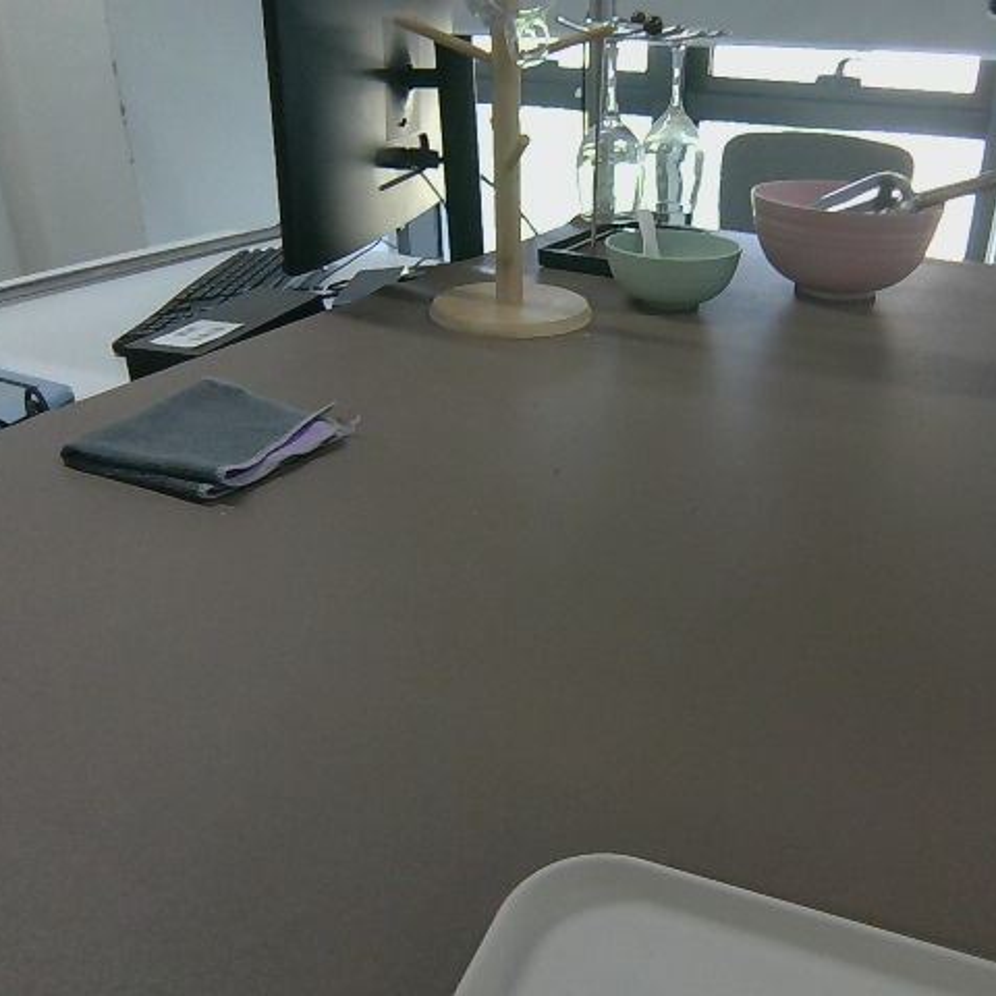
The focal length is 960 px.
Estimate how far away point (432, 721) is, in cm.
38.9
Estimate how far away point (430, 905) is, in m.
0.310
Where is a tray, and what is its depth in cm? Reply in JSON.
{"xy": [596, 924], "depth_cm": 29.9}
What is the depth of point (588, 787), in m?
0.359
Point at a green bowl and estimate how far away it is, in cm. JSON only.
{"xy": [692, 270], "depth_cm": 90.2}
